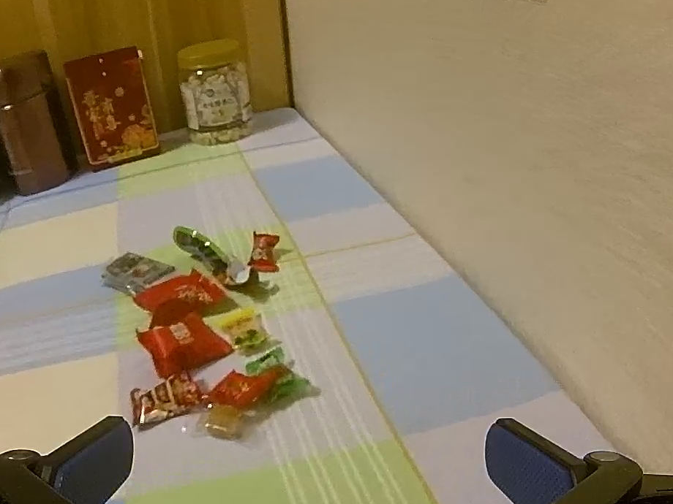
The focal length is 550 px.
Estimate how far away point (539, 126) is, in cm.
31.2
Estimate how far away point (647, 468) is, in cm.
27.4
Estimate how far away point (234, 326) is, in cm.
42.8
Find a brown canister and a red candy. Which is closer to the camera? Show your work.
Brown canister: pixel (19, 94), depth ≈ 64.2 cm
Red candy: pixel (186, 345), depth ≈ 39.5 cm
Compare the depths: 39.5 < 64.2
Closer: red candy
